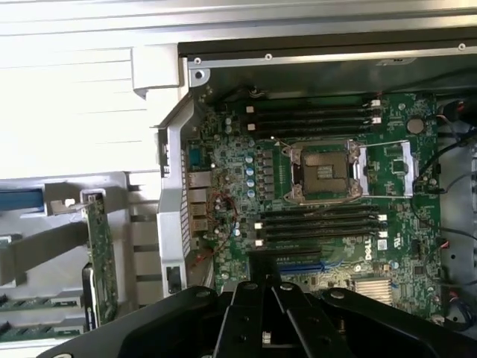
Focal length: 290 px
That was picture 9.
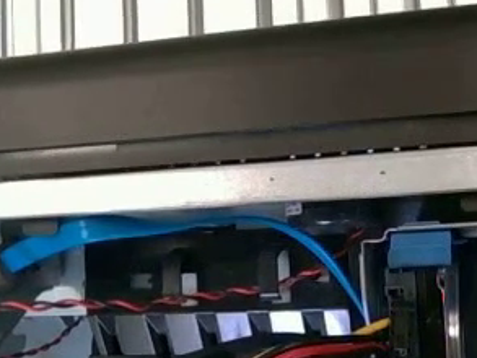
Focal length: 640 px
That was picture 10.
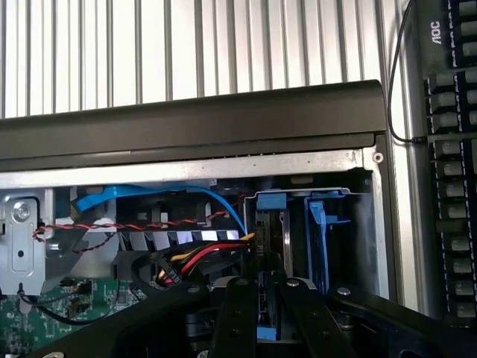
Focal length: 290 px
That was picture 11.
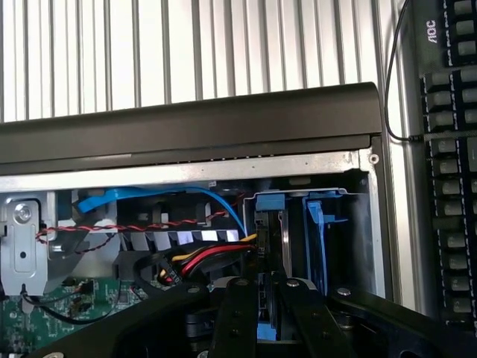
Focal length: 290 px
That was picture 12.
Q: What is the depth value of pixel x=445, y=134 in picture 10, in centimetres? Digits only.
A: 15.0
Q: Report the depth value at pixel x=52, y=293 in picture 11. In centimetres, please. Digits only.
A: 34.4
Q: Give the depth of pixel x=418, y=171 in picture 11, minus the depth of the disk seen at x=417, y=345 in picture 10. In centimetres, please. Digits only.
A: 13.2
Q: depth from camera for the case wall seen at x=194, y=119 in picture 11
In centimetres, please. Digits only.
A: 16.1
